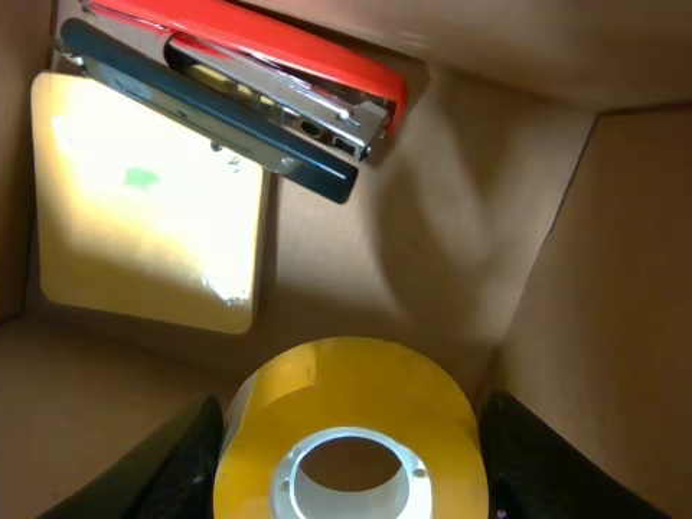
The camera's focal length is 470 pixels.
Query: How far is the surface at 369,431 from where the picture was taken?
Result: ~7.6 cm.
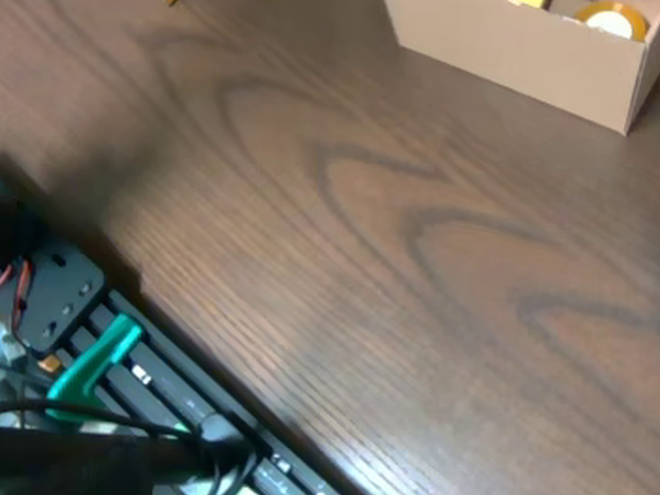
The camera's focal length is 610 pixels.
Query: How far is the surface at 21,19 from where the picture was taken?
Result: ~62.7 cm.
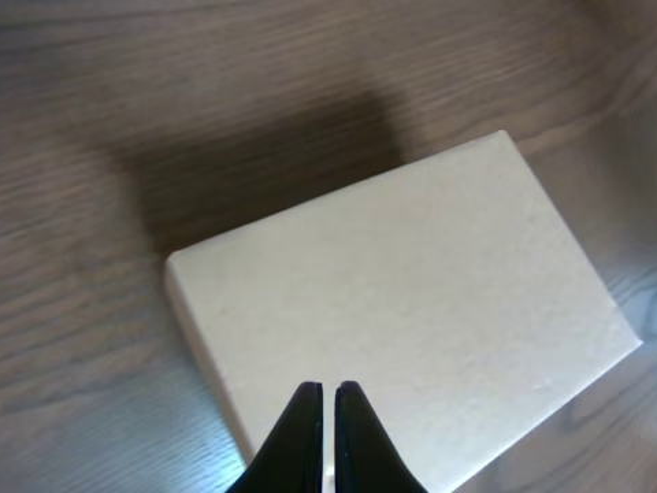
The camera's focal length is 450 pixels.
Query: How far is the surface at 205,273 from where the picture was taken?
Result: ~18.1 cm.
